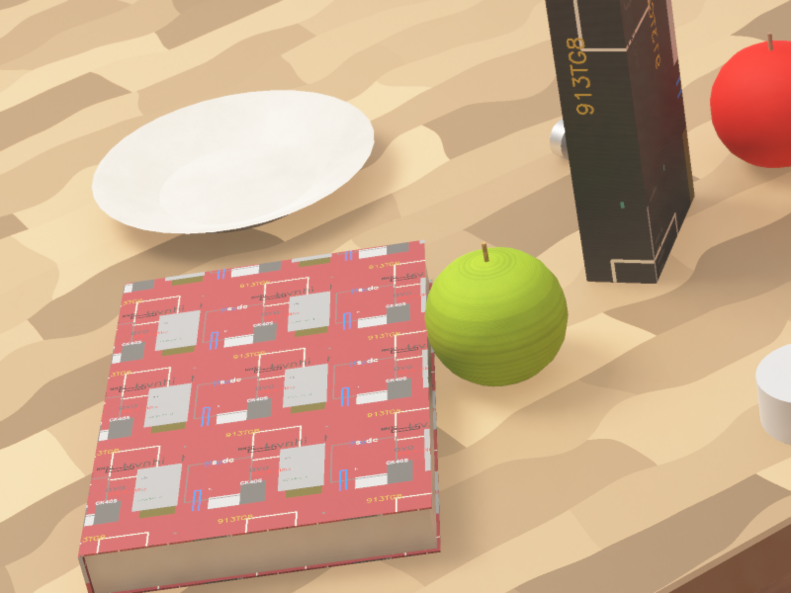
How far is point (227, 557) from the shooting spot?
1.139 meters

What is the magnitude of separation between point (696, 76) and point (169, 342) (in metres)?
0.392

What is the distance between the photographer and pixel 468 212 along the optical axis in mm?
1394

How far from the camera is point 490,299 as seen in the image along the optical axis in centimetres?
120.2

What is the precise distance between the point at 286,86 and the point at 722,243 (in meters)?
0.360

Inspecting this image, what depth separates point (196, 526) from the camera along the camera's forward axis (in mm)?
1139

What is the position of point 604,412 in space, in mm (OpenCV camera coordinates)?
(101, 56, 1207)

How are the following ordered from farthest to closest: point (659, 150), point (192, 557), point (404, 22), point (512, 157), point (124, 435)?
1. point (404, 22)
2. point (512, 157)
3. point (659, 150)
4. point (124, 435)
5. point (192, 557)

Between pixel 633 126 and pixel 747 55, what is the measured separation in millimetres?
137

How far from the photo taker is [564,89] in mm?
1250

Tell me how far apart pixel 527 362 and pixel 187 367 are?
0.572ft

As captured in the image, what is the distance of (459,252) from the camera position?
1.359 m

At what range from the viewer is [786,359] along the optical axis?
1176 millimetres

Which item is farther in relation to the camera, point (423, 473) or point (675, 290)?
point (675, 290)

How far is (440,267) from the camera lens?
1349 millimetres

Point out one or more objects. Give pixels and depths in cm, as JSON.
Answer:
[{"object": "book", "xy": [266, 424], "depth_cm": 120.0}]

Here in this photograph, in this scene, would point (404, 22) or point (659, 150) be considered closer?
point (659, 150)

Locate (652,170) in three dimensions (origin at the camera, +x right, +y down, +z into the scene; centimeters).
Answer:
(13.2, -6.5, 128.0)
